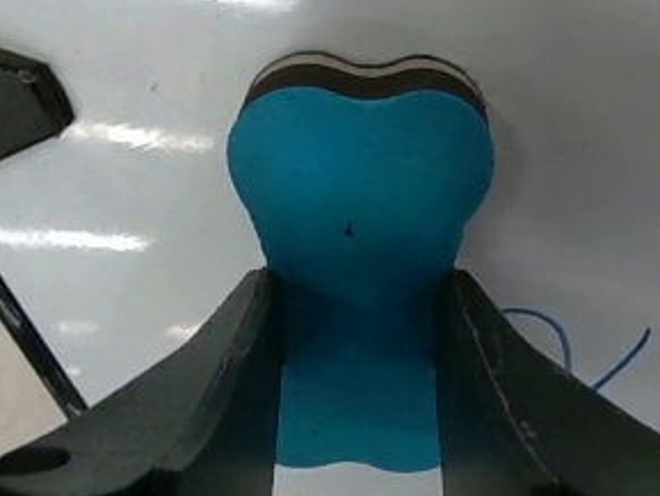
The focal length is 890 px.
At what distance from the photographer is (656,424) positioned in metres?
0.175

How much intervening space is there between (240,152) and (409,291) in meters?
0.035

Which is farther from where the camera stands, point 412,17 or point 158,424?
point 412,17

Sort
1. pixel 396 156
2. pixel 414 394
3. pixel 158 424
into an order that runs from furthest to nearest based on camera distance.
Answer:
pixel 414 394
pixel 396 156
pixel 158 424

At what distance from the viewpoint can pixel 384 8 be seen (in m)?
0.141

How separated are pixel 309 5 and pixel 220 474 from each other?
0.085 metres

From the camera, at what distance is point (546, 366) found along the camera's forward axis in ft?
0.332

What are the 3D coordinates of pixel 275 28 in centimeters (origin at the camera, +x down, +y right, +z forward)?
(-3.6, -0.9, 14.5)

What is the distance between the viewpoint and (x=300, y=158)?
13.4 centimetres

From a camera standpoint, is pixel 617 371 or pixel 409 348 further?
pixel 617 371

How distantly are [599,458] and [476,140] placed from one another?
0.066m

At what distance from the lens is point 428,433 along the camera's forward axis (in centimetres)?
15.8

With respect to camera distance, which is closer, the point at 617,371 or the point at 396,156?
the point at 396,156

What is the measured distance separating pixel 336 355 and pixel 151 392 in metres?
0.059

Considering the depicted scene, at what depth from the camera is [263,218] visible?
14.0cm

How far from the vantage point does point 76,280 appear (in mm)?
175

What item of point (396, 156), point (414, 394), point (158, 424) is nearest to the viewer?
point (158, 424)

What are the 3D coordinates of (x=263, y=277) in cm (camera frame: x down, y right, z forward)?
(0.4, -1.0, 13.8)

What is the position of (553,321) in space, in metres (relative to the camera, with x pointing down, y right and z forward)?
(0.014, 0.042, 0.167)

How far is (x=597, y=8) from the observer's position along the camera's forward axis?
0.137 meters

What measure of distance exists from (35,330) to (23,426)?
0.472 feet

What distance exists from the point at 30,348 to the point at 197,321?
35mm

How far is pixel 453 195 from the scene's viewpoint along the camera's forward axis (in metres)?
0.134
